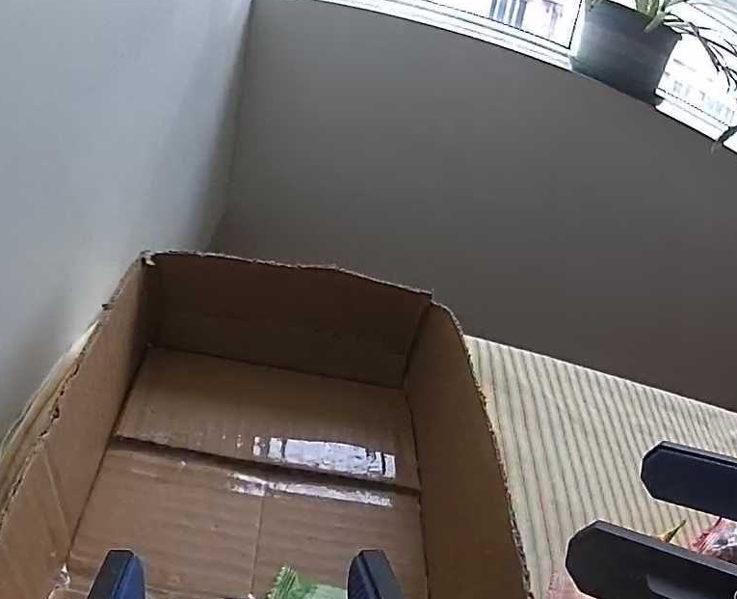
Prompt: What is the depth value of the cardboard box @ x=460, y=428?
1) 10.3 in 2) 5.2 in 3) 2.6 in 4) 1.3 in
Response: 1)

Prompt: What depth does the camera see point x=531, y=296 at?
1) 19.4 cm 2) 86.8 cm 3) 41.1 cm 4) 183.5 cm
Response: 2)

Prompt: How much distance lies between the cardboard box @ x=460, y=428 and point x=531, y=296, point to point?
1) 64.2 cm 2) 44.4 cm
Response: 1)

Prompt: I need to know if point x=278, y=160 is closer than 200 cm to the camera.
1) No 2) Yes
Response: 2)

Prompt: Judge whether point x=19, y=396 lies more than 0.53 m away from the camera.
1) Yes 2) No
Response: 2)

